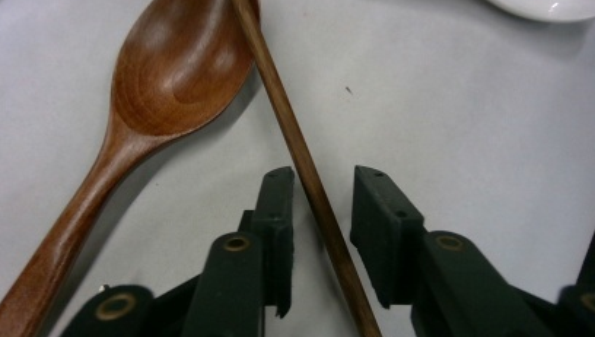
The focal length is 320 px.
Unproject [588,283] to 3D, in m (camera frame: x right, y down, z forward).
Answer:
(0.119, 0.047, 0.129)

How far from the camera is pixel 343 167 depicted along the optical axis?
0.121m

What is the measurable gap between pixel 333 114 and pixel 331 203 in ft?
0.114

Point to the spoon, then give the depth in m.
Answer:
[178, 70], 0.102 m

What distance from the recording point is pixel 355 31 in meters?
0.133

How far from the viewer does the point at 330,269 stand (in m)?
0.111

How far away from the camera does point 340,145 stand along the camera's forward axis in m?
0.122

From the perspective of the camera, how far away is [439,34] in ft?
0.459

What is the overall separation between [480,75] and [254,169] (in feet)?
0.355

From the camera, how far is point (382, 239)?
2.95 inches

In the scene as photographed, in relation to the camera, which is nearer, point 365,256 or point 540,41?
point 365,256

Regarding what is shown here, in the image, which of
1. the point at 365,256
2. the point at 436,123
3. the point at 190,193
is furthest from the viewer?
the point at 436,123

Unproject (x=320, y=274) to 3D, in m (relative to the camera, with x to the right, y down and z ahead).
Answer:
(0.008, 0.037, 0.110)

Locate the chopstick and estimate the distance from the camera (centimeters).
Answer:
(280,105), 10.2 centimeters

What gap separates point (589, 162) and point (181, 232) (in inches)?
6.88

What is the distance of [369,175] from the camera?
0.293 feet

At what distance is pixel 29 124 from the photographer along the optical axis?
0.105 m

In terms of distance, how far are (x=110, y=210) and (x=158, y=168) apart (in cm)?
2.0
